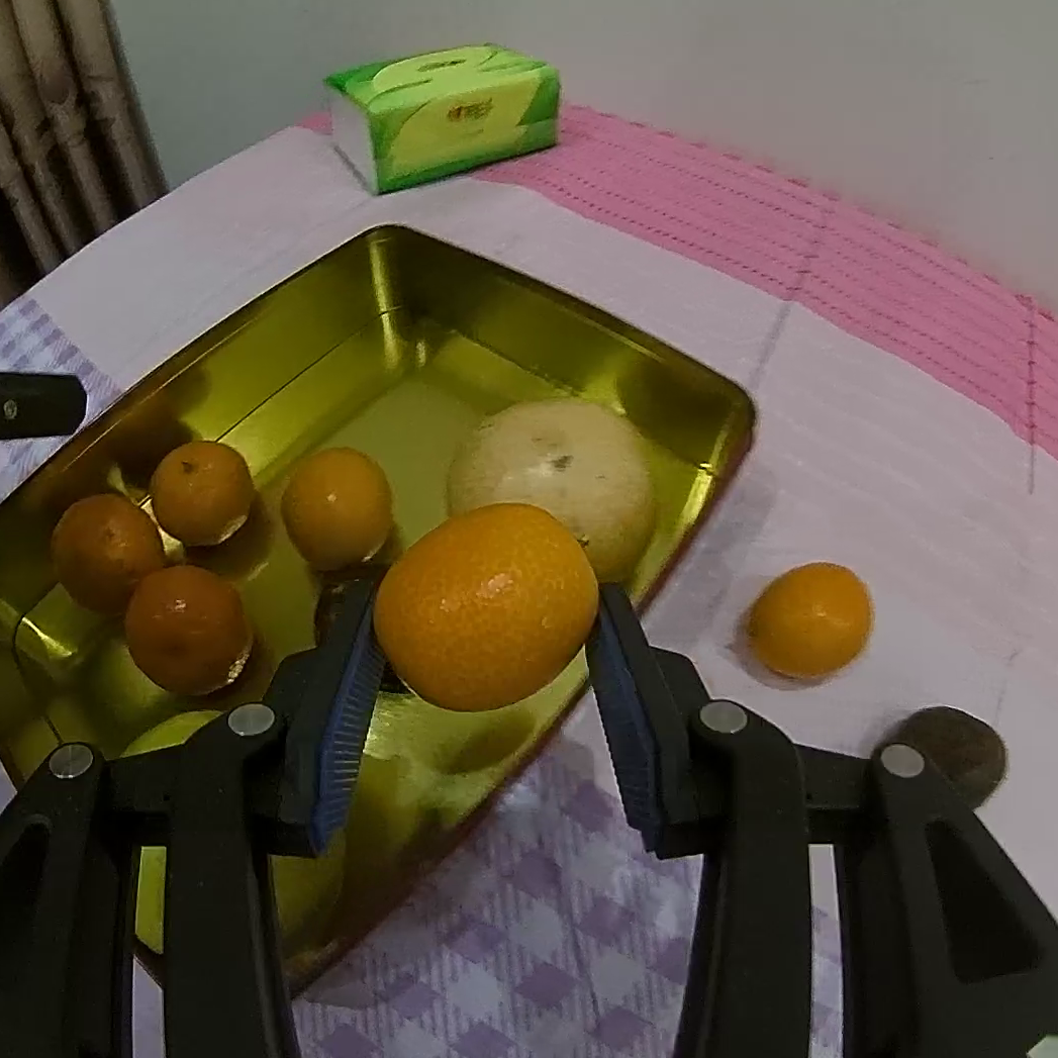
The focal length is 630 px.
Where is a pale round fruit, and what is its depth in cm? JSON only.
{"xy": [553, 480], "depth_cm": 17.2}
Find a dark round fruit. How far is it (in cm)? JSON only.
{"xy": [950, 751], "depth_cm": 12.5}
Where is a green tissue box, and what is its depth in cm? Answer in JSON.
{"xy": [444, 116], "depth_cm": 34.4}
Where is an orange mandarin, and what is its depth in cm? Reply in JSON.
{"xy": [485, 605], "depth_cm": 9.6}
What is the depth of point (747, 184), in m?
0.365
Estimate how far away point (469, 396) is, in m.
0.254
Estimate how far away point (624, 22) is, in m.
0.371
